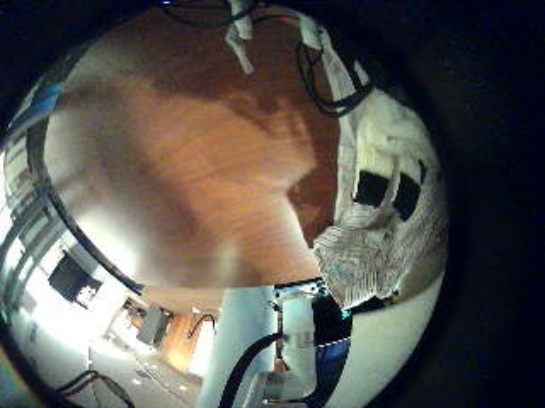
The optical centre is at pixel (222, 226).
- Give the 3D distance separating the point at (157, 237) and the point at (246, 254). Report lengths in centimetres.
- 14.3 cm
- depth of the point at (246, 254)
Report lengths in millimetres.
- 179 mm
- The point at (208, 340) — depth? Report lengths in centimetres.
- 294.5 cm
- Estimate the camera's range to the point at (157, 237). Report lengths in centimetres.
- 19.5 cm
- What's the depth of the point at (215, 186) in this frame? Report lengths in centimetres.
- 12.5 cm
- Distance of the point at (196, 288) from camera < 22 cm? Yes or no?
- No
